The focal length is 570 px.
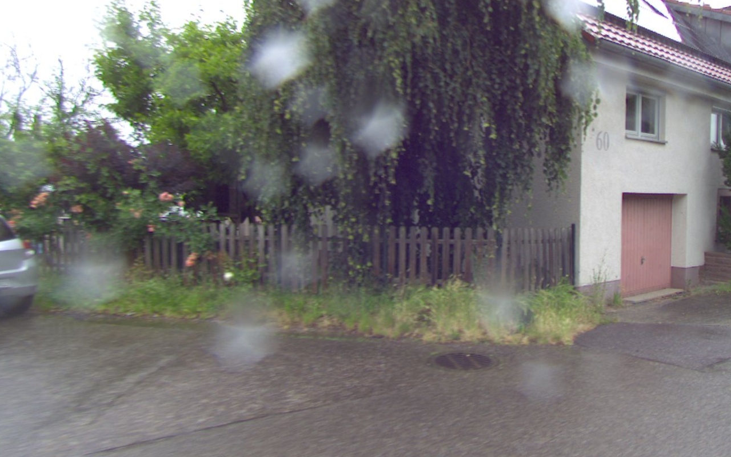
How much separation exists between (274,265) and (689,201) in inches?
326

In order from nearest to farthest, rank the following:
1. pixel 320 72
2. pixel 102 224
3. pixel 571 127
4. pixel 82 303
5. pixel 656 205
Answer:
pixel 320 72 → pixel 571 127 → pixel 82 303 → pixel 102 224 → pixel 656 205

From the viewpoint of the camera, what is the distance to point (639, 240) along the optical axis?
10.3 meters

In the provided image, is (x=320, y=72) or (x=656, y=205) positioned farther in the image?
(x=656, y=205)

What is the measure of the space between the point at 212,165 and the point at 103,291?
323 cm

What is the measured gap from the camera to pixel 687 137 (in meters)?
10.6

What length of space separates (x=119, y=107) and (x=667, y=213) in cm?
1124

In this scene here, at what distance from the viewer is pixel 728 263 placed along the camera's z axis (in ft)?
36.3

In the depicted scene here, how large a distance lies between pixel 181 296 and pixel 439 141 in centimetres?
434

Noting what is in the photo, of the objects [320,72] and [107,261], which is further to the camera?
[107,261]

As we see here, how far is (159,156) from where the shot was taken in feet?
34.4

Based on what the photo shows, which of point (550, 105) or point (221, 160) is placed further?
point (221, 160)

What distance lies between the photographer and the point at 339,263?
8.36 meters

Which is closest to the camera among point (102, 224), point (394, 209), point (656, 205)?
point (394, 209)

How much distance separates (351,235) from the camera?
8.62 metres

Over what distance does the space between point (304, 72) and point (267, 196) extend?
2.23m

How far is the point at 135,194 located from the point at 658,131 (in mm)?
9314

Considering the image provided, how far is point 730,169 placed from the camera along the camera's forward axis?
10.6 meters

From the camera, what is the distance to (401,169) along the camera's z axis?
325 inches

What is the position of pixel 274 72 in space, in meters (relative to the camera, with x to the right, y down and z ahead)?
(-1.19, -2.01, 7.71)

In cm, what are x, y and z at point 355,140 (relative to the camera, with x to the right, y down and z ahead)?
(-12, -110, 738)

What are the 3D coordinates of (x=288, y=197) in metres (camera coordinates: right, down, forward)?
(-1.18, -0.47, 9.04)

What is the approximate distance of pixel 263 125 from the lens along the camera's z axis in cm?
773
